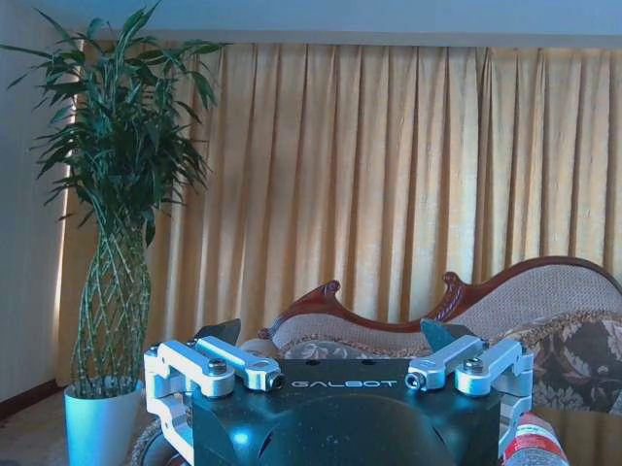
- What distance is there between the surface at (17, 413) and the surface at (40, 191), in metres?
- 1.30 m
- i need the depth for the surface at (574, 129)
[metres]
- 2.32 m
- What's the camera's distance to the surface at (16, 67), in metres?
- 2.08 m
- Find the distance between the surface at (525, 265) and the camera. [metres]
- 1.79 m
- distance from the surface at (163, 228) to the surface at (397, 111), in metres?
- 1.67 m
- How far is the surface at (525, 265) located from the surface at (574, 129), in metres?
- 1.13 m
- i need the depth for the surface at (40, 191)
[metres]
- 2.31 m
